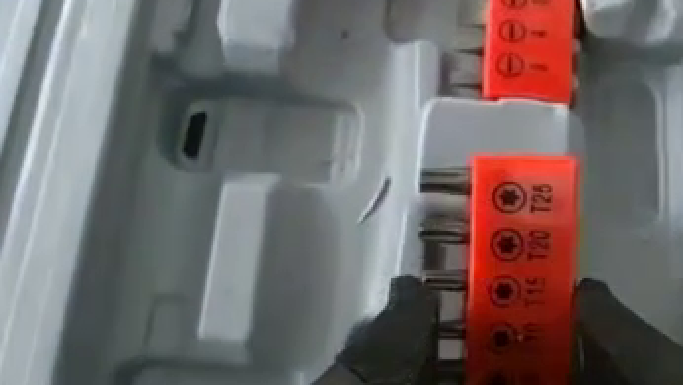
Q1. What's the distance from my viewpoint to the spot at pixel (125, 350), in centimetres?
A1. 12.1 cm from the camera.

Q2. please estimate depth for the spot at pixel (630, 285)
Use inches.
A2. 4.5 in or so.

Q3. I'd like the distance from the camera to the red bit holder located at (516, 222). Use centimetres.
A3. Maybe 9.1 cm.

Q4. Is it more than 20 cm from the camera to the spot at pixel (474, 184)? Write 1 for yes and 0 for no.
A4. 0

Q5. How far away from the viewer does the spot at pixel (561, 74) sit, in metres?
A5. The camera is 0.108 m from the spot at pixel (561, 74).

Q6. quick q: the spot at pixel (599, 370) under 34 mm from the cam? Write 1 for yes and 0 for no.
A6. 0

